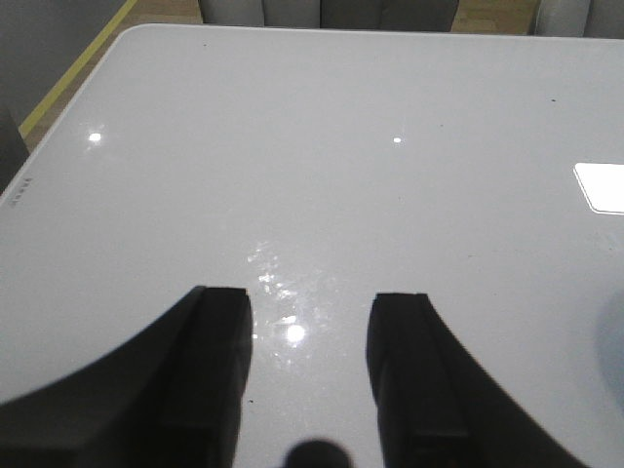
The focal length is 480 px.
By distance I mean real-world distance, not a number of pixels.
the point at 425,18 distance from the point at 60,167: 70.2 centimetres
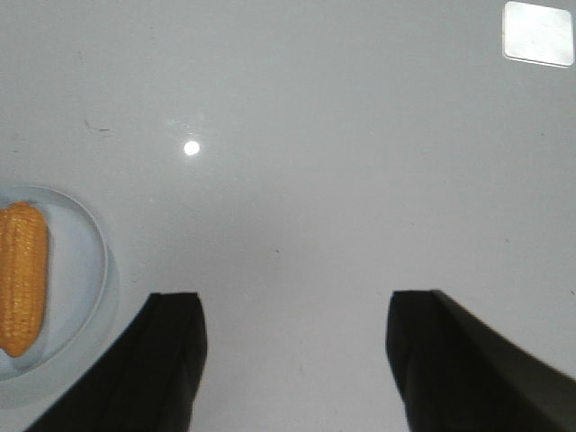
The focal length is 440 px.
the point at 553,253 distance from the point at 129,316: 42.8 centimetres
